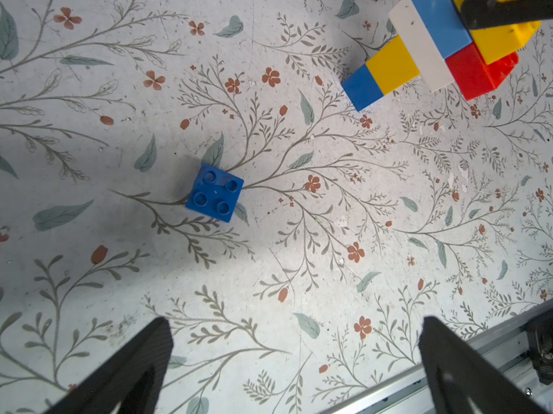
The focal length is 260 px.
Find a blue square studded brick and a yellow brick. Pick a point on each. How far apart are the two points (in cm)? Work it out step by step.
Blue square studded brick: pixel (215, 193), depth: about 18.1 cm
Yellow brick: pixel (392, 68), depth: about 21.1 cm
Offset across the image: about 16.5 cm
Depth offset = 21.1 - 18.1 = 3.0 cm
Distance = sqrt(offset across the image^2 + depth offset^2) = sqrt(16.5^2 + 3.0^2) = 16.8 cm
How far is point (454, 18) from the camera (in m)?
0.144
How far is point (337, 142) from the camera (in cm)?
24.9
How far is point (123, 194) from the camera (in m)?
0.177
